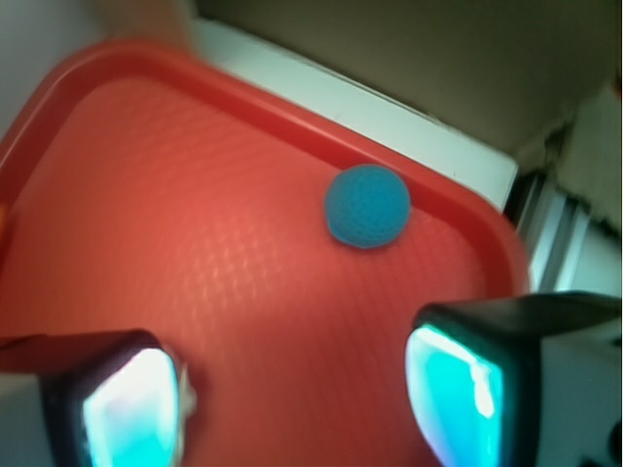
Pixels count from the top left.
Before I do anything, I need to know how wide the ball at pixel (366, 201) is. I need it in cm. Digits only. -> 3.9
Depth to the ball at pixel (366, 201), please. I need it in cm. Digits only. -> 14.2
